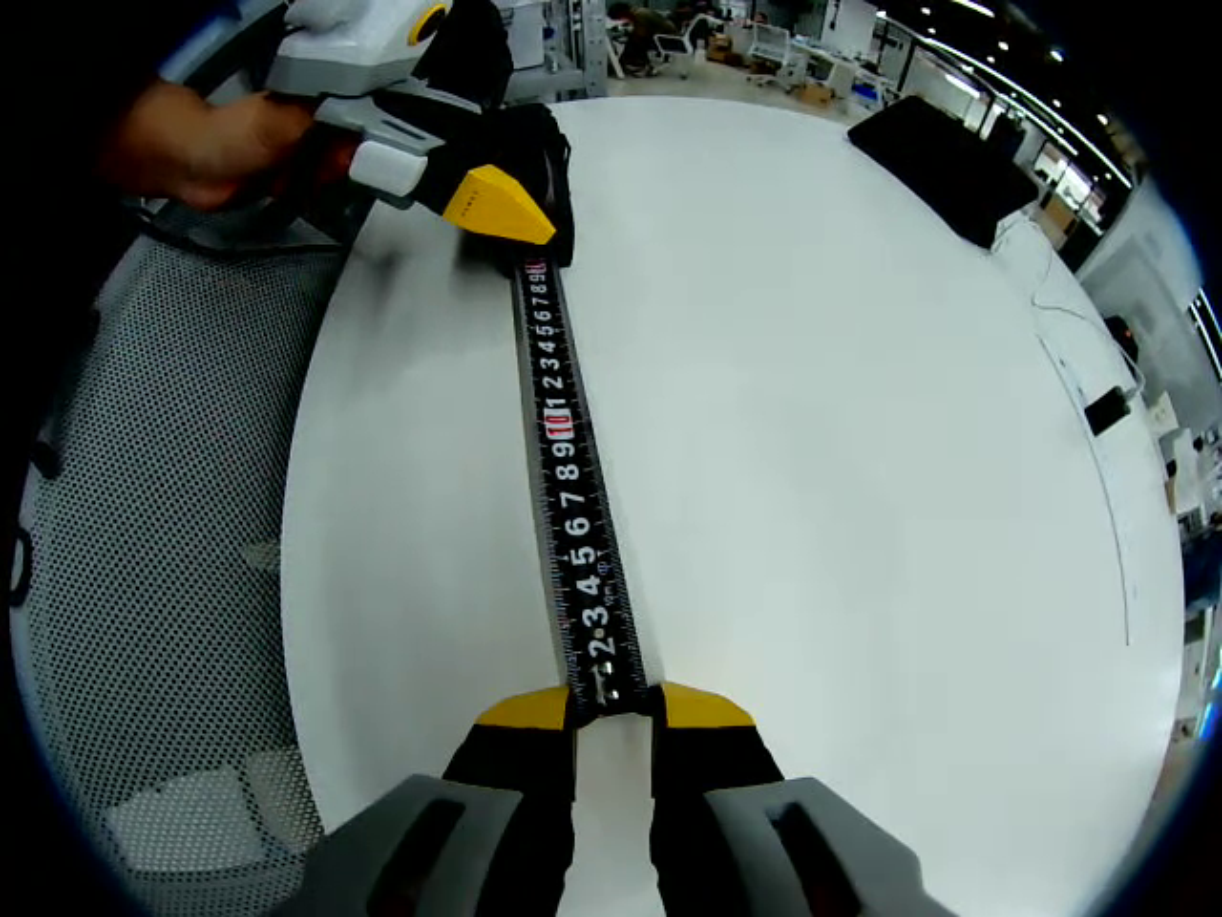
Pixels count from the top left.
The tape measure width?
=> About 0.9 in.
